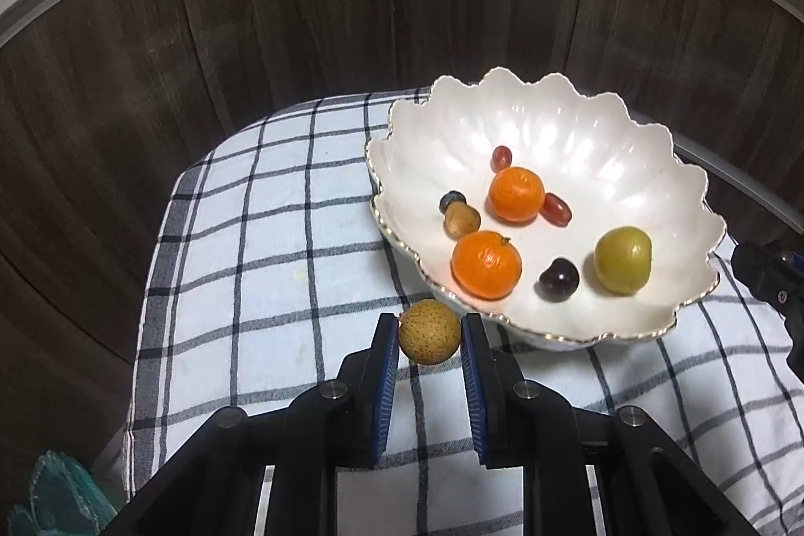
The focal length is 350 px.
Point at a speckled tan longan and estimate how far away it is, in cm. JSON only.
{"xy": [431, 332], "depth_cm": 11.1}
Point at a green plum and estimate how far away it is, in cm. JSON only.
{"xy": [623, 259], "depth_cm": 21.1}
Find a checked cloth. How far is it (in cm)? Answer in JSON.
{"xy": [274, 246], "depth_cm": 26.7}
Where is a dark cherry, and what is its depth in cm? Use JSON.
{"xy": [559, 279], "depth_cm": 22.4}
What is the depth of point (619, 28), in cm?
43.7
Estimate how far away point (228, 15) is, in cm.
37.2
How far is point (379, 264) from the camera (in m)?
0.261
